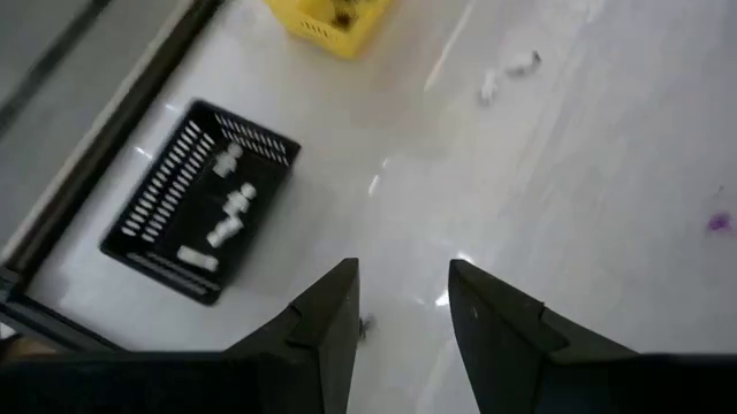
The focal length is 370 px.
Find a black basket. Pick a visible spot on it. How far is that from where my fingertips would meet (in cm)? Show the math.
Where the fingertips would meet: at (406, 275), depth: about 11.0 cm
Black basket: at (202, 200), depth: about 36.3 cm
Forward = object depth - fingertip depth = 36.3 - 11.0 = 25.3 cm
Right of the fingertips: about -17.6 cm
Down from the fingertips: about -2.9 cm
Distance = sqrt(forward^2 + right^2 + down^2) = sqrt(25.3^2 + (-17.6)^2 + (-2.9)^2) = 31.0 cm
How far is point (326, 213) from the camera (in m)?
0.368
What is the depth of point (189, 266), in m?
0.343
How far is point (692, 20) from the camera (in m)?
0.420
